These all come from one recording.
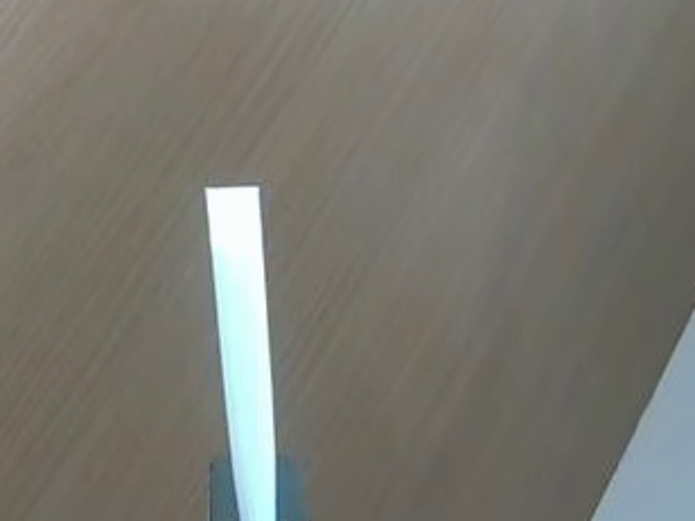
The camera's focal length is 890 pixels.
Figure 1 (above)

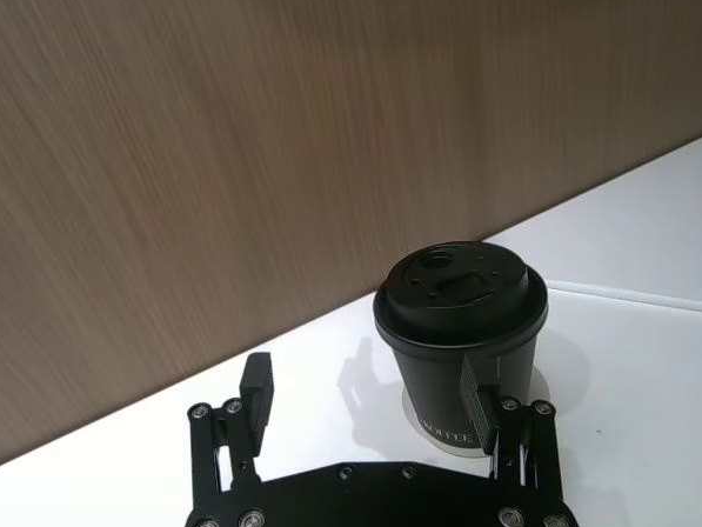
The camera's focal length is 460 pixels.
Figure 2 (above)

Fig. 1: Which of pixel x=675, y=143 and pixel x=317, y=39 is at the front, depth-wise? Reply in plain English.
The closer one is pixel x=317, y=39.

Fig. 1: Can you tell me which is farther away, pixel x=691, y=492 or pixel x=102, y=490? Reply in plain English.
Pixel x=691, y=492, it's more distant.

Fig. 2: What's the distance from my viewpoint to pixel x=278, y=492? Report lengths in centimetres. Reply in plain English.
Somewhere near 11.6 cm.

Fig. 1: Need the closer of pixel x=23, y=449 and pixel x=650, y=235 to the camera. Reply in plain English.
It looks like pixel x=23, y=449 is nearer.

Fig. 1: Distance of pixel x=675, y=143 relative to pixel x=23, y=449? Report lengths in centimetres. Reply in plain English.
Around 55.5 cm.

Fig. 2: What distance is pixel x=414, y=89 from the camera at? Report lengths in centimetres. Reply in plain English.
Estimated at 38.3 cm.

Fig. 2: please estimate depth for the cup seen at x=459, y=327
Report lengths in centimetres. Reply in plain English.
21.1 cm or so.

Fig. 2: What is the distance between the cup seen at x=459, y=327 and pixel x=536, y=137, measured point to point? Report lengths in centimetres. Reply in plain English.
~32.7 cm

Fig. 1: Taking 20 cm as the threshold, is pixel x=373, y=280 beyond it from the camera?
Yes

